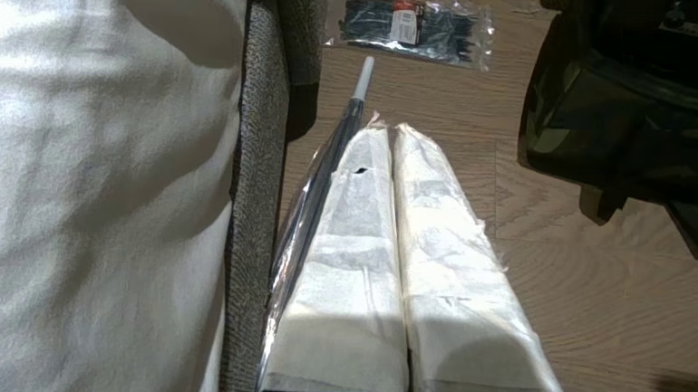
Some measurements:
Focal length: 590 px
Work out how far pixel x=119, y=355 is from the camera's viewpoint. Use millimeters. 213 mm
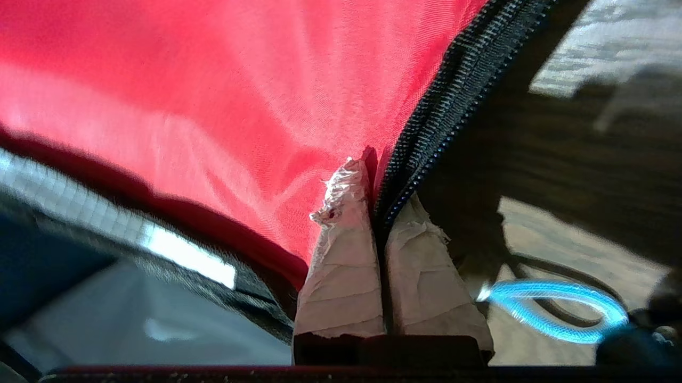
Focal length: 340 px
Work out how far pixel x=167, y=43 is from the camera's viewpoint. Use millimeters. 185 mm
